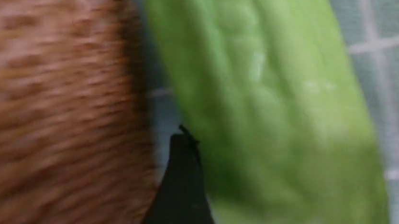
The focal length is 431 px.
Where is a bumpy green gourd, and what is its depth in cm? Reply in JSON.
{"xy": [249, 61], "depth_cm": 10.6}
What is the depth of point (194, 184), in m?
0.09
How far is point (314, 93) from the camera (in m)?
0.10
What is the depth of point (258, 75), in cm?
10.5
